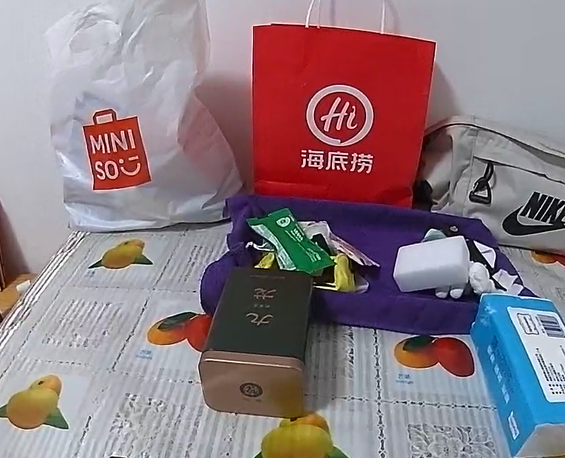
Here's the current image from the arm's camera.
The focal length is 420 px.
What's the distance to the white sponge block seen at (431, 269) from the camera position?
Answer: About 43 cm.
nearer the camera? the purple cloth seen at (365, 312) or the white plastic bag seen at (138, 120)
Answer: The purple cloth.
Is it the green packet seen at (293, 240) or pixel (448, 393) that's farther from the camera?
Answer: The green packet seen at (293, 240).
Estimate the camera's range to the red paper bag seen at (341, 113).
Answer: About 54 cm.
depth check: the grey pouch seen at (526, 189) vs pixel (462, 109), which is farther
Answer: Pixel (462, 109).
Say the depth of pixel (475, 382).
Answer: About 35 cm.
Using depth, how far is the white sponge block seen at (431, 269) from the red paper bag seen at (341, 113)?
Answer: About 24 cm.
